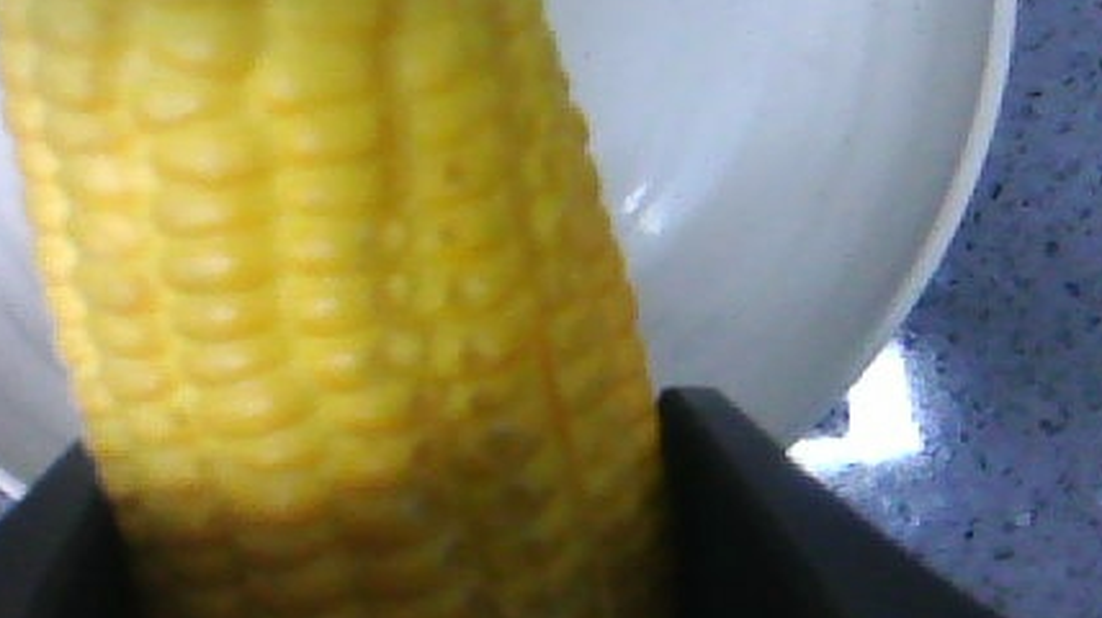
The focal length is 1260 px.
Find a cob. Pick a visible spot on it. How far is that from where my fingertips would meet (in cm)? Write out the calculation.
Where the fingertips would meet: at (412, 475), depth ≈ 12.0 cm
Cob: at (330, 266), depth ≈ 8.7 cm
Ahead = object depth - fingertip depth = 8.7 - 12.0 = -3.3 cm
Right of the fingertips ≈ -0.6 cm
Down from the fingertips ≈ -2.3 cm
Total distance = sqrt(ahead^2 + right^2 + down^2) = sqrt((-3.3)^2 + (-0.6)^2 + (-2.3)^2) = 4.1 cm
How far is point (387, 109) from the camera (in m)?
0.09
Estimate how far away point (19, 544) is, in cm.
9.0
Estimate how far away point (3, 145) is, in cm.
22.4
